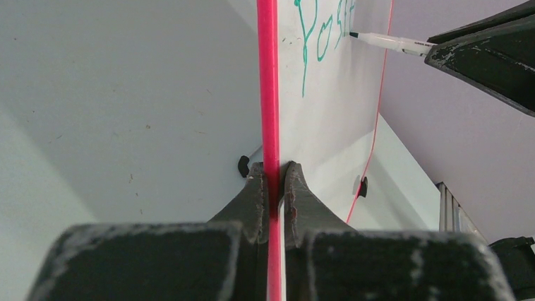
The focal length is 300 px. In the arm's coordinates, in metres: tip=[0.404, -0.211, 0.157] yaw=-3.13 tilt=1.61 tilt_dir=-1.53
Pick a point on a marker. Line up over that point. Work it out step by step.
Marker: pixel (412, 46)
Where the gripper would land: (155, 261)
Offset right in the image ≈ 0.071 m
Offset up in the image ≈ 0.106 m
Image right, in the arm's axes = (cos(yaw), sin(yaw)) = (cos(-3.13), sin(-3.13)) = (-1.000, -0.012)
Image up, in the arm's axes = (-sin(yaw), cos(yaw)) = (0.012, -1.000)
Move = offset right × image right + offset up × image up = 0.071 × (-1.000, -0.012) + 0.106 × (0.012, -1.000) = (-0.070, -0.107) m
New position = tip + move = (0.404, -0.211) + (-0.070, -0.107) = (0.334, -0.318) m
Distance to move = √((-0.070)² + (-0.107)²) = 0.128 m
Lined up before the move (within 0.02 m)? 0.128 ≥ 0.02, so no
